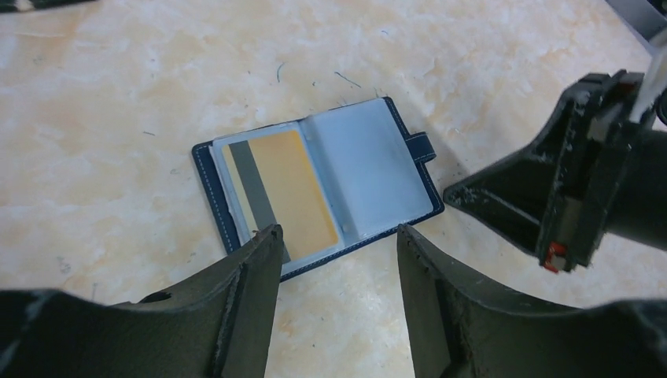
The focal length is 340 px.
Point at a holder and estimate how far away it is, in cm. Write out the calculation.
Location: (370, 169)
Edge pixels: (216, 221), (431, 145)
Apparent size = sqrt((431 - 216)^2 + (221 - 145)^2) = 228 px
Real size: about 16.6 cm
Distance from the camera = focal length * real size / apparent size = 340 * 16.6 / 228 = 24.8 cm
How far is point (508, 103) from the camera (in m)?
0.320
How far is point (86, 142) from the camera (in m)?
0.210
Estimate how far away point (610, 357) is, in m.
0.037
